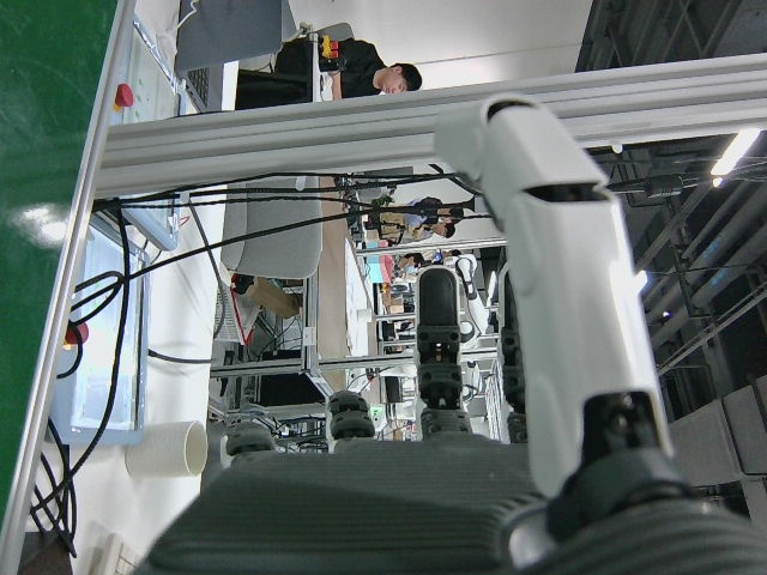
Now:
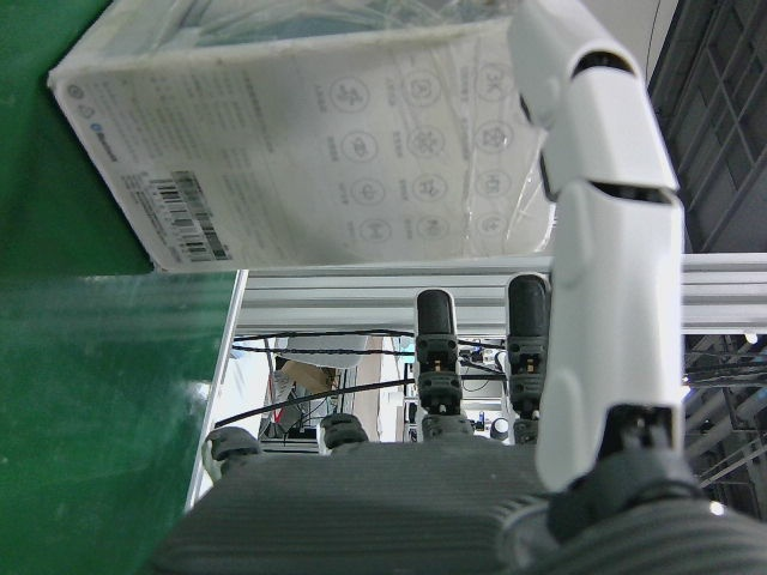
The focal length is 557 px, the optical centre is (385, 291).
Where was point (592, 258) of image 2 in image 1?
moved
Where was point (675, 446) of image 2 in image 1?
on the gripper
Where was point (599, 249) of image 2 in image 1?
moved
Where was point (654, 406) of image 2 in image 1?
on the gripper
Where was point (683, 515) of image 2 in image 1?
on the gripper
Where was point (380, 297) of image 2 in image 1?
[270, 141]
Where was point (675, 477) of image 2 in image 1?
on the gripper
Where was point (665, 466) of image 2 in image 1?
on the gripper
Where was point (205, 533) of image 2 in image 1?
on the gripper
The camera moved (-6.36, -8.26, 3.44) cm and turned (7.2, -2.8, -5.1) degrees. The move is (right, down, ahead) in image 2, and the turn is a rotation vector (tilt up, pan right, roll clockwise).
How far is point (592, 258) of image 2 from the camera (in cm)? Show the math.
Match in image 1: it moved, so can't triangulate
Estimated depth ≈ 8.2 cm
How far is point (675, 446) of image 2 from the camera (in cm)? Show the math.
Match in image 1: it moves with the camera, so can't triangulate
Estimated depth ≈ 8.1 cm
